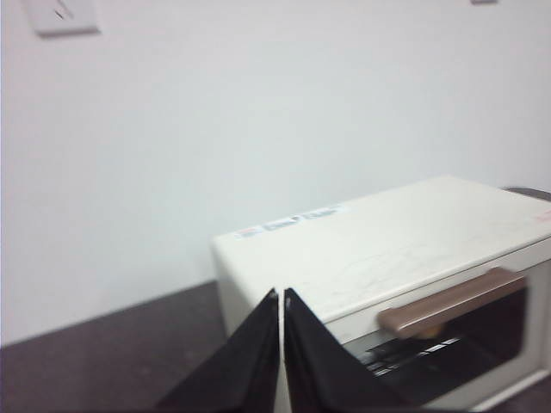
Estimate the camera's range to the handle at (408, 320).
29.4 cm
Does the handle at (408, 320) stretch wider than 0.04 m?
No
